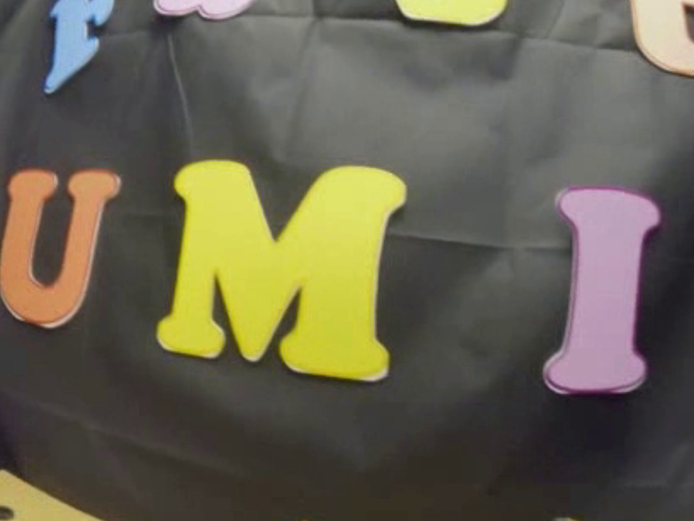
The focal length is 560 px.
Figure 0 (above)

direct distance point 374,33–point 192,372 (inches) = 27.8
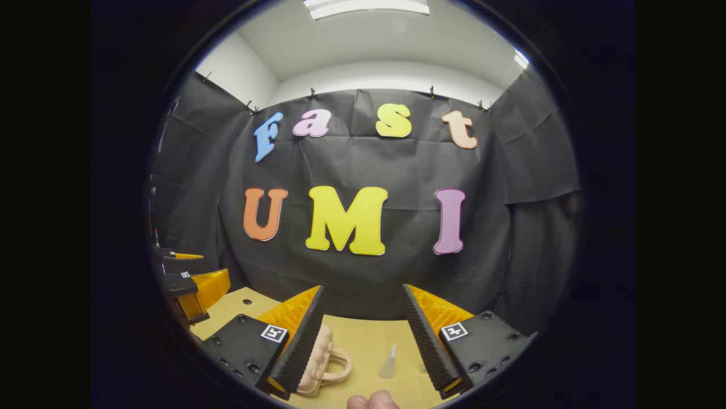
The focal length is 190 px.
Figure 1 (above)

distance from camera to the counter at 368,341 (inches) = 24.6
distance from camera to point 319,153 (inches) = 36.4
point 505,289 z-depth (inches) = 28.4
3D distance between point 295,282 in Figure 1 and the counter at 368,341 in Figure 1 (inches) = 20.7
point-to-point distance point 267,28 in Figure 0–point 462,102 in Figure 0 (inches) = 15.1
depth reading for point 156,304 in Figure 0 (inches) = 35.4
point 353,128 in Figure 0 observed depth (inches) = 34.1
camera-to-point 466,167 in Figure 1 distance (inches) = 31.6
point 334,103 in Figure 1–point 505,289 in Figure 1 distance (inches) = 63.0
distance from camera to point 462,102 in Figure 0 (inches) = 33.4
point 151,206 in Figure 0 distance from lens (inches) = 36.7
